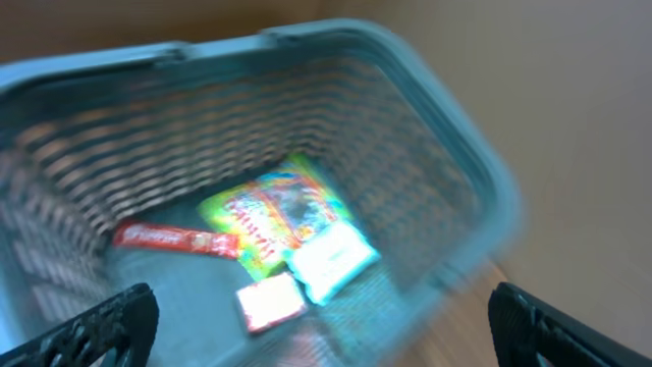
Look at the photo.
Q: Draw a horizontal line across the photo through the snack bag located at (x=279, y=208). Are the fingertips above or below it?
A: In the photo, the fingertips are below the snack bag located at (x=279, y=208).
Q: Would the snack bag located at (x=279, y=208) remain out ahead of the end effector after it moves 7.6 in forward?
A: yes
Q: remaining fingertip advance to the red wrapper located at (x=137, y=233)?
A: I'd say 11.1 in.
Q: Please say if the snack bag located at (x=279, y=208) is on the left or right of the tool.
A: Hmm, left.
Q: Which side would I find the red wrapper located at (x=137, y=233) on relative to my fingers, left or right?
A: Left, no doubt.
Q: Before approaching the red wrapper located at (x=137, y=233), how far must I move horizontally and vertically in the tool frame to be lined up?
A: You'd move 9.6 in to the left and 6.8 in down.
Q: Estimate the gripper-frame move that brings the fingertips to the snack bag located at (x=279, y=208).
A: The hand-frame displacement from the fingertips to the snack bag located at (x=279, y=208) is 2.8 in to the left, 7.0 in down and 14.0 in forward.
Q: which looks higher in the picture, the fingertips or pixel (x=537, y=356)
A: The fingertips are higher in the picture.
